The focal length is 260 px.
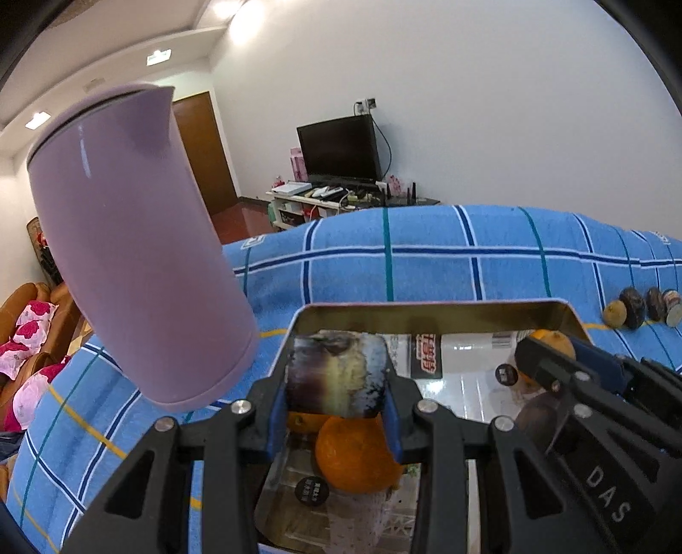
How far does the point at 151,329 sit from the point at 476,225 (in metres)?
0.280

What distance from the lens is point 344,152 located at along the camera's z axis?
157.7 centimetres

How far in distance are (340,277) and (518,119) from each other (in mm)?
1258

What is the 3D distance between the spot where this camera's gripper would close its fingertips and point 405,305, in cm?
6.3

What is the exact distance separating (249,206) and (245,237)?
125.0 centimetres

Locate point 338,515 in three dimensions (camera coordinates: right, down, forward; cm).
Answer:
(0.2, 11.8, 10.0)

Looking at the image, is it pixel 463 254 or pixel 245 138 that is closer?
pixel 463 254

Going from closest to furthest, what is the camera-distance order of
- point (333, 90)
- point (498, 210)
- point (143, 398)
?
1. point (143, 398)
2. point (498, 210)
3. point (333, 90)

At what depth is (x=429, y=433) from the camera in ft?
0.223

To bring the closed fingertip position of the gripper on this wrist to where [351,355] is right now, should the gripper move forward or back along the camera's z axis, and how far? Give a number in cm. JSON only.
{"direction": "back", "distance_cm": 3.8}

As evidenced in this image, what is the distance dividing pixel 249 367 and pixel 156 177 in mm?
157

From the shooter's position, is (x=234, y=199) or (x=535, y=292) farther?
(x=234, y=199)

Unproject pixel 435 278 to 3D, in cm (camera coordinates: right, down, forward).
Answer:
(8.7, -1.2, 21.1)

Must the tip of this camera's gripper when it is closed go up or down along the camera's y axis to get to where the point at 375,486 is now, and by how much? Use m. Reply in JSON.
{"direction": "down", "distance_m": 0.057}

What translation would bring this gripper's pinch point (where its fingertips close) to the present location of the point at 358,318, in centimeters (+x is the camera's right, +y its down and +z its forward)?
(1.7, -1.6, 5.0)

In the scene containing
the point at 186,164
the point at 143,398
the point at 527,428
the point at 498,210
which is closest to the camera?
the point at 527,428

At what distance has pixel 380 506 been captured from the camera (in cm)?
10.2

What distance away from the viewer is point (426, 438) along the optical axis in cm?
6.7

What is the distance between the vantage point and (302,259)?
248 mm

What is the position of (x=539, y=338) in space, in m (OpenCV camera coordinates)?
(0.127, 0.029, 0.123)

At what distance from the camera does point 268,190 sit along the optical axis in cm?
305.7

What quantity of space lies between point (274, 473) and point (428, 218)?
246mm

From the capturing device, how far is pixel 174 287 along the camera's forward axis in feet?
0.456

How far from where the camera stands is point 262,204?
344.3cm

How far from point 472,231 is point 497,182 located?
1.186 metres

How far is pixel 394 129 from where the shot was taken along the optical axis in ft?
4.396

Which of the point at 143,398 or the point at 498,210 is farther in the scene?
the point at 498,210
